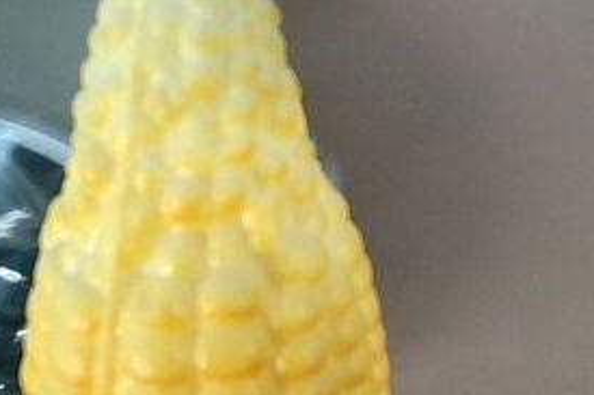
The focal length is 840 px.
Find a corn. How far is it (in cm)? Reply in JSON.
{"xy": [206, 376], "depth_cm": 8.6}
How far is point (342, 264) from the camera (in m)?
0.10
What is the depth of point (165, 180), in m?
0.09
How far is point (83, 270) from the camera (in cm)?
9.0
